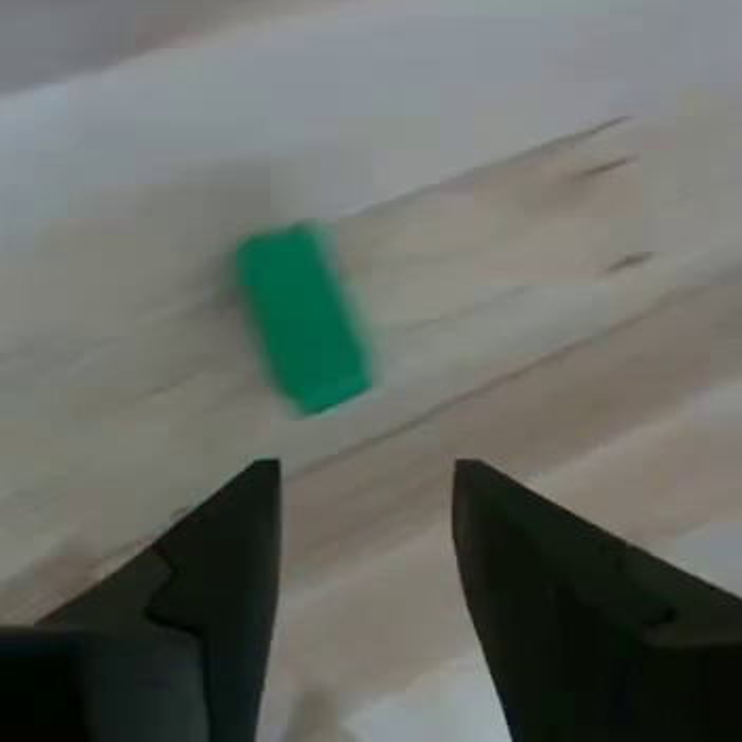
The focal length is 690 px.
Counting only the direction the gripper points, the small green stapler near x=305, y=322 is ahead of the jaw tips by 1.5 inches.
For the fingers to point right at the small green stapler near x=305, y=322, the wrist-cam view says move up.
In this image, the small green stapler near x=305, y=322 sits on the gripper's left.
